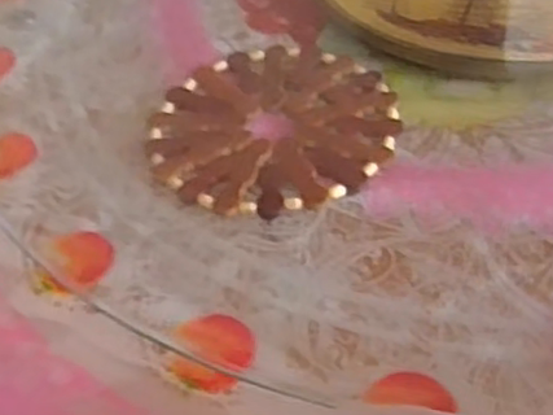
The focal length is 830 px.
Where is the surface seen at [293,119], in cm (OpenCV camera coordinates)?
(1.1, -5.6, 53.0)

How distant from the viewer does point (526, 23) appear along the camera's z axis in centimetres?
54.0

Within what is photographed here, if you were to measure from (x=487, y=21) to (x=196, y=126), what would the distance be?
0.21m

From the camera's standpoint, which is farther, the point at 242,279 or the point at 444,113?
the point at 444,113

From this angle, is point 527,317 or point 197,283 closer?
point 527,317

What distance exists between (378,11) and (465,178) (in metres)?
0.16

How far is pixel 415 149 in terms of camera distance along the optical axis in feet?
1.65

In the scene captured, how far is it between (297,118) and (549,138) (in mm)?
158

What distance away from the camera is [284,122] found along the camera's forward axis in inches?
20.82

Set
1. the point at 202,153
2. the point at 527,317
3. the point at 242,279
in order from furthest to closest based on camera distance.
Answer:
the point at 202,153 → the point at 242,279 → the point at 527,317

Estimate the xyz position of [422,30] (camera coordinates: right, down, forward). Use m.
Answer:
(0.100, -0.120, 0.558)

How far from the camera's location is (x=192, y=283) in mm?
459

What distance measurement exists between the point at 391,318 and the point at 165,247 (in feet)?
0.46

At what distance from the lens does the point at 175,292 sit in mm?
457

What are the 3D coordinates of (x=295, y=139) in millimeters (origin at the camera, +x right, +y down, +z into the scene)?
(13, -42, 515)

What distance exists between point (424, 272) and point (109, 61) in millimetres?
293

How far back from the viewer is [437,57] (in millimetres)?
546

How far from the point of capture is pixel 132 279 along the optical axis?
0.47 metres

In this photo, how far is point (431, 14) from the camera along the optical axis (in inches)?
22.17

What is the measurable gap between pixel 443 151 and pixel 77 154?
23.3 cm

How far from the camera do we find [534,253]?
438mm

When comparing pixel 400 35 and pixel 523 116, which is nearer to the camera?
pixel 523 116

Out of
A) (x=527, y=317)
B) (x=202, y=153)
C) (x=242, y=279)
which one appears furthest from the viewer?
(x=202, y=153)
